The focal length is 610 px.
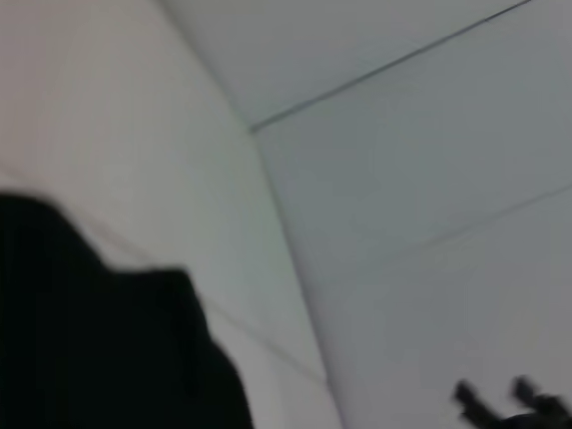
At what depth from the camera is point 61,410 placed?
0.339m

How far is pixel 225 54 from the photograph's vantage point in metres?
1.091

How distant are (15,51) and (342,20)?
71.2 centimetres

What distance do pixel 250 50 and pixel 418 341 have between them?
0.577 meters

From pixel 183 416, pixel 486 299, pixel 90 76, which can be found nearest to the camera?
pixel 183 416

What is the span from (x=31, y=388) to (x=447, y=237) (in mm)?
789

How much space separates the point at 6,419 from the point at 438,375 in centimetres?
73.9

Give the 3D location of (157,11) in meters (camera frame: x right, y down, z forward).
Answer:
(-0.201, -0.318, 0.964)

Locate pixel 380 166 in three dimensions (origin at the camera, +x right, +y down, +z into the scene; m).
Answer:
(0.170, -0.086, 1.104)

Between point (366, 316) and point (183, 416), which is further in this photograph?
point (366, 316)

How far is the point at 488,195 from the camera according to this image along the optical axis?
3.296 ft

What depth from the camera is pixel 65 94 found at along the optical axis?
52.4 cm

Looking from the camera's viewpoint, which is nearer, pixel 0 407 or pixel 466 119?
pixel 0 407

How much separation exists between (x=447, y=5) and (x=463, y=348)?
0.601m

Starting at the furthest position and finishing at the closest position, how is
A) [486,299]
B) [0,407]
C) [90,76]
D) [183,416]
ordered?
[486,299] → [90,76] → [183,416] → [0,407]

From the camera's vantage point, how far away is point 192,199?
2.369 feet

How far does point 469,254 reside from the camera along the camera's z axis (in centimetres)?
98.0

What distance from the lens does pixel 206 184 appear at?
0.801 m

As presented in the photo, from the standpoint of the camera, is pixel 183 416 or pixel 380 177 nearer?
pixel 183 416

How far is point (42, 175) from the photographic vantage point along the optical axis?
0.434m

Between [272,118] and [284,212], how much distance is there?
0.210 metres

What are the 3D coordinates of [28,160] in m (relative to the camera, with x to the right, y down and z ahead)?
(-0.178, -0.037, 0.426)

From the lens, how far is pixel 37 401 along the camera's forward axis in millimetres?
326
